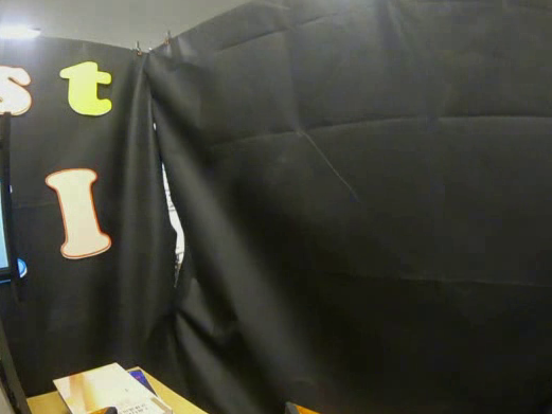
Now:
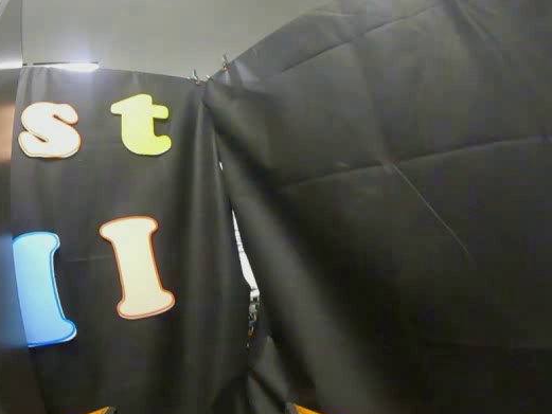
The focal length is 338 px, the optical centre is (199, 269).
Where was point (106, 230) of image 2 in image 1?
[52, 180]
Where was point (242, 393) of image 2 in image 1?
[171, 329]
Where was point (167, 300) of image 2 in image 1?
[105, 242]
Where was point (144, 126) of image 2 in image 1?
[89, 90]
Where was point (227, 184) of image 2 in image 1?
[159, 143]
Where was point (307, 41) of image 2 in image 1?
[248, 26]
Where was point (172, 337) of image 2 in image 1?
[108, 276]
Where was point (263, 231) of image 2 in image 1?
[190, 183]
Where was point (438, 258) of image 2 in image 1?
[336, 204]
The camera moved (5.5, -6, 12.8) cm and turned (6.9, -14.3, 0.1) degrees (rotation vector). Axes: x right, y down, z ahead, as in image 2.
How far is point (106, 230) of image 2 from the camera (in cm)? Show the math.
In image 1: (52, 180)
Lens distortion: too large to triangulate
Estimated depth ≈ 87.4 cm
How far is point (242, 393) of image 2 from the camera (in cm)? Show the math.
In image 1: (171, 329)
Lens distortion: too large to triangulate
Estimated depth ≈ 97.9 cm
